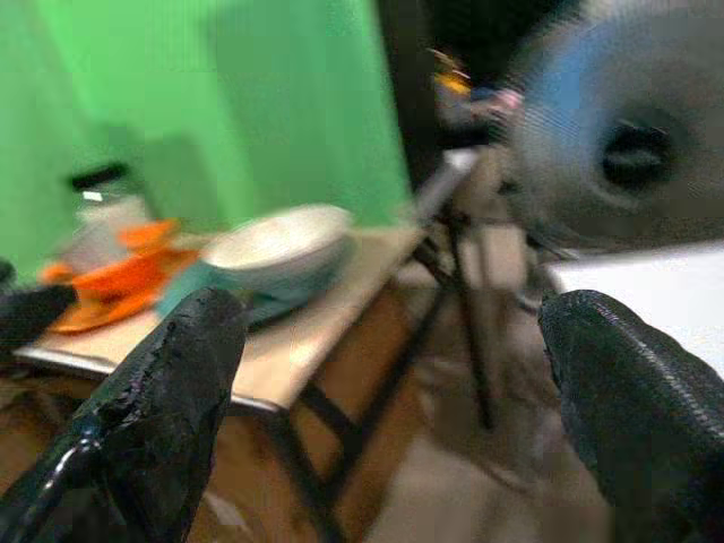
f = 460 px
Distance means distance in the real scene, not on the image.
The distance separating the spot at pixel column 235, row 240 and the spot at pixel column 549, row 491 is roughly 78 cm.
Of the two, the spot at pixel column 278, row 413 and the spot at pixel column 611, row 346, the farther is the spot at pixel column 278, row 413.
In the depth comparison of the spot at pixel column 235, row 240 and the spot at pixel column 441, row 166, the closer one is the spot at pixel column 235, row 240.
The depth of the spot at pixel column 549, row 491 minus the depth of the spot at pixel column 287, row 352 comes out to 45 cm.
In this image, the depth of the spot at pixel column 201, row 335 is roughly 8 cm.
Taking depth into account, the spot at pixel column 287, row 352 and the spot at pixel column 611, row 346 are 41 cm apart.
